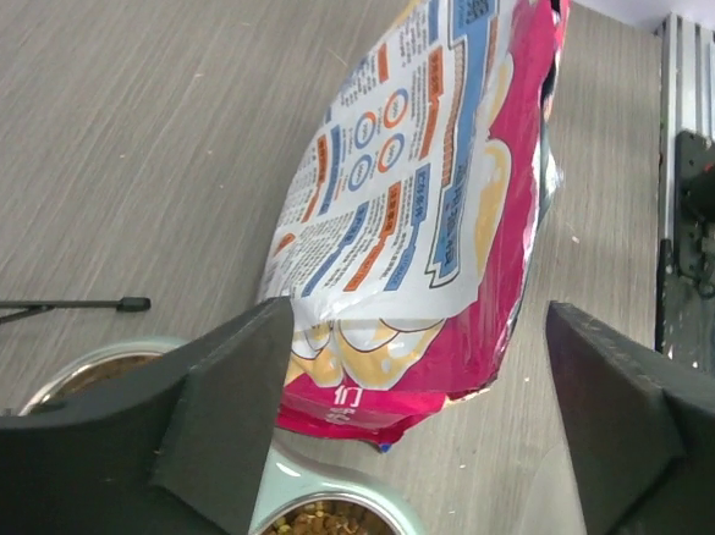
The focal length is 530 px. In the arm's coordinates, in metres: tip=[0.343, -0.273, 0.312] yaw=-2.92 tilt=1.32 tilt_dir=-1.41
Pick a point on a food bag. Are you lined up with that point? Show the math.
Food bag: pixel (399, 342)
Going straight down, the gripper lands at: (373, 367)
Offset right in the picture ~ 0.008 m
Offset up in the picture ~ 0.008 m
Picture right, in the arm's axes = (cos(yaw), sin(yaw)) = (cos(-2.92), sin(-2.92)) = (-0.976, -0.220)
Picture up, in the arm's axes = (-sin(yaw), cos(yaw)) = (0.220, -0.976)
Move = offset right * picture right + offset up * picture up = 0.008 * (-0.976, -0.220) + 0.008 * (0.220, -0.976) = (-0.006, -0.010) m
Goal = tip + move = (0.343, -0.273) + (-0.006, -0.010) = (0.337, -0.283) m
Length of the move = sqrt((-0.006)**2 + (-0.010)**2) = 0.012 m
Lined up (within 0.02 m)? 0.012 < 0.02, so yes
